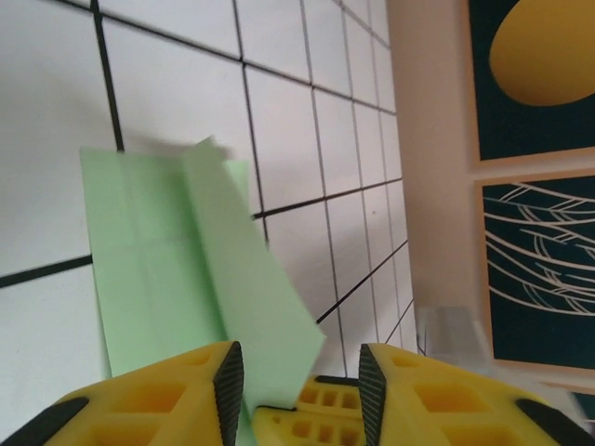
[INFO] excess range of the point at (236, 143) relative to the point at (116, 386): 6.3 in
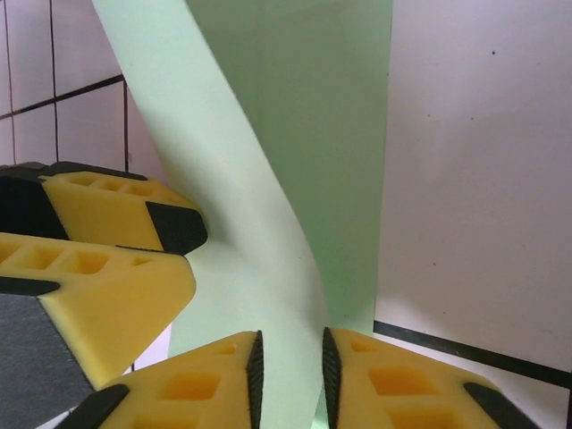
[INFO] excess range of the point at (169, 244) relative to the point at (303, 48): 1.0 in
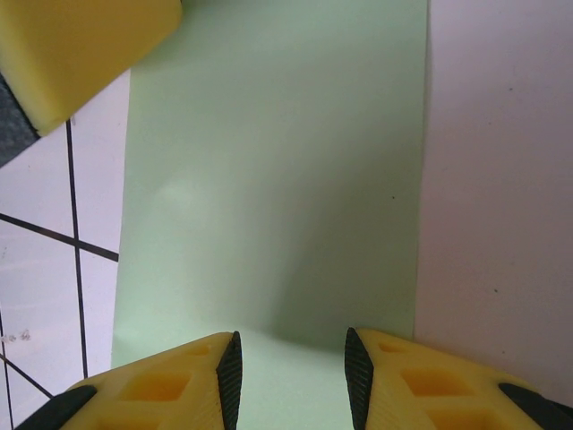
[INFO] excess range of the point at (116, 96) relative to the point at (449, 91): 2.3 in
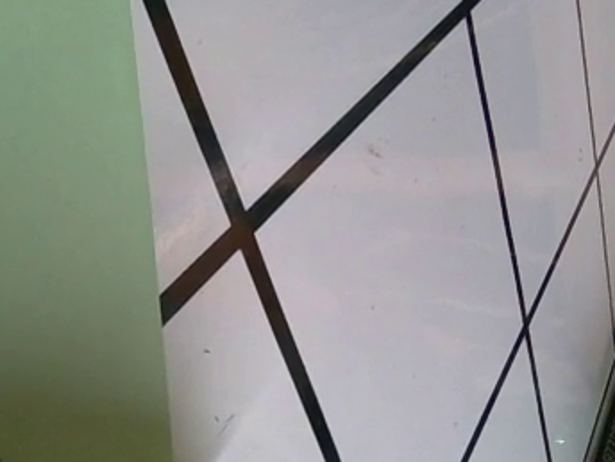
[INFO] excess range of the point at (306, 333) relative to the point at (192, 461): 0.9 in
